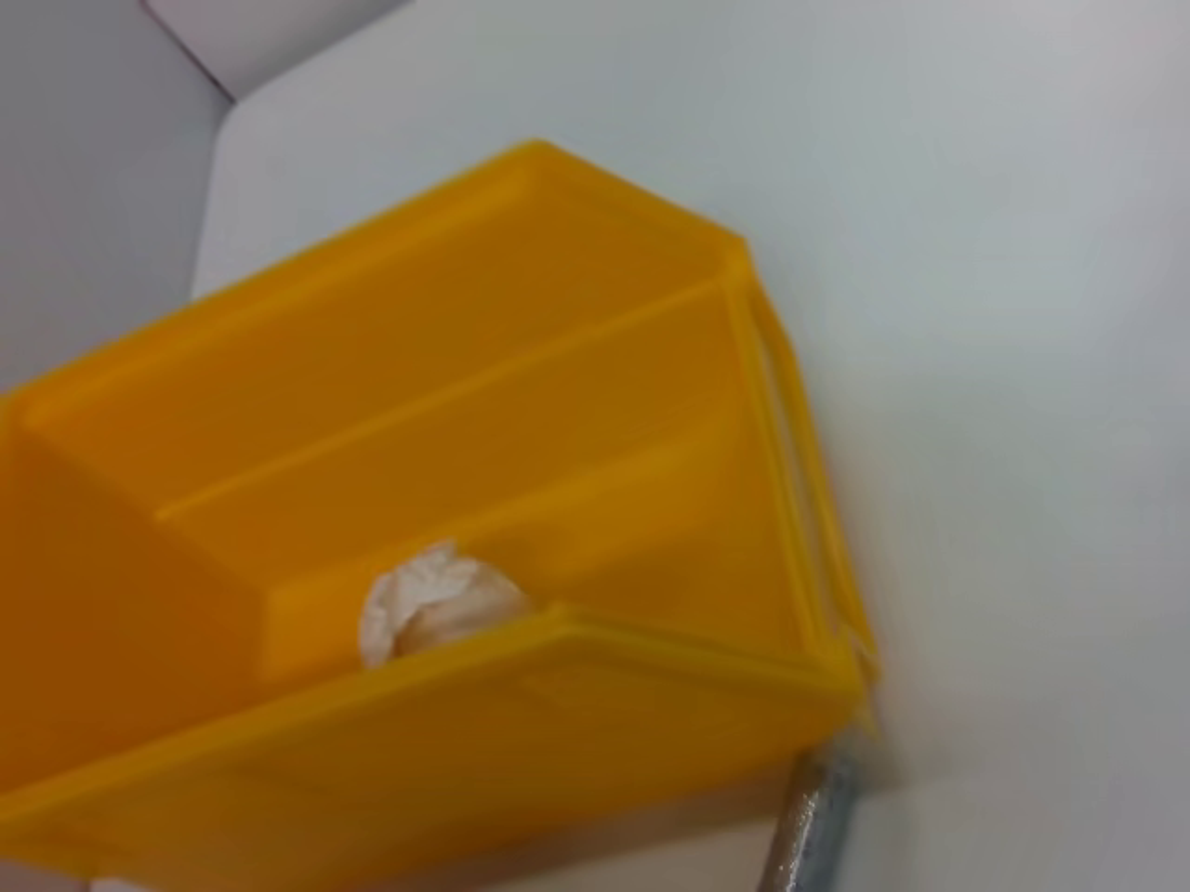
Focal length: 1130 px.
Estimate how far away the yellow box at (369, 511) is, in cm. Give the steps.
Actual span ≈ 17.0 cm
Edges: (297, 257), (467, 852)
Span in pixels = √((467 - 297)² + (852 - 257)²) = 619 px
Depth = focal length · actual span / span in pixels = 1130 · 17.0 / 619 = 31.0 cm
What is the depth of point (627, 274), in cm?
31.3
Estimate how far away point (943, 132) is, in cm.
38.9
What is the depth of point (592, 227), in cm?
29.9
